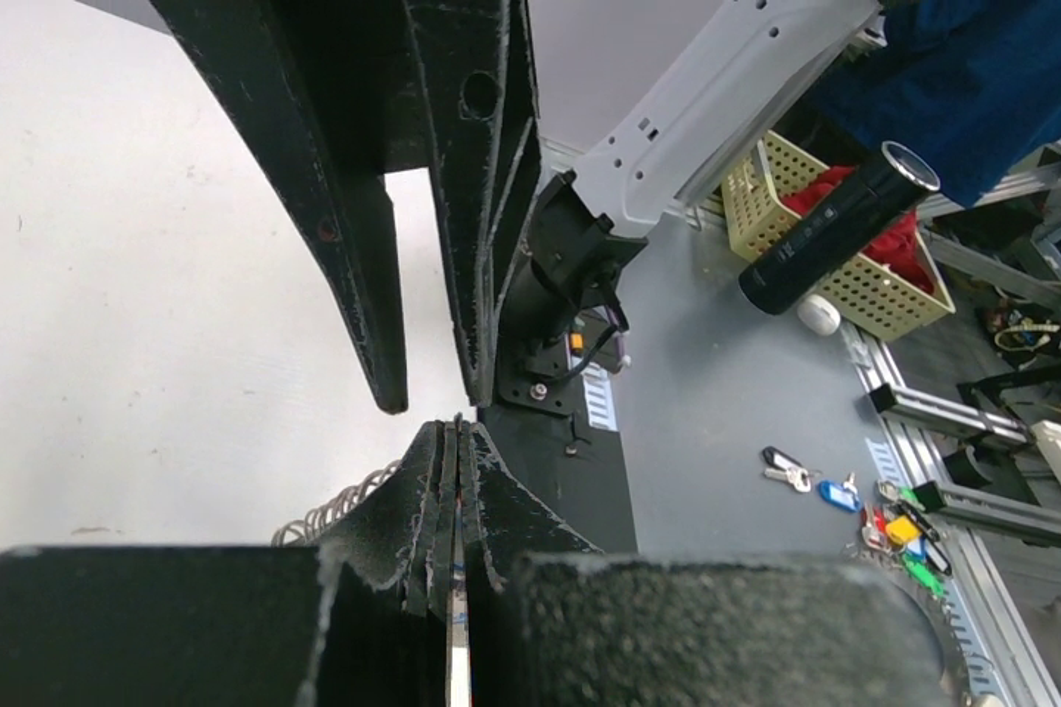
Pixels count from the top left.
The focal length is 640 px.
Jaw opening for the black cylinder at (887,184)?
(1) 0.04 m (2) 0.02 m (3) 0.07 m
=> 3
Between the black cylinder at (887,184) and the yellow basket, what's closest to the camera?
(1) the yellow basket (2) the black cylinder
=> 2
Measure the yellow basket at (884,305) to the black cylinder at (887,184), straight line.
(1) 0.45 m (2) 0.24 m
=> 2
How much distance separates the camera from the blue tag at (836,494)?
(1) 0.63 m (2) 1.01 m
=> 1
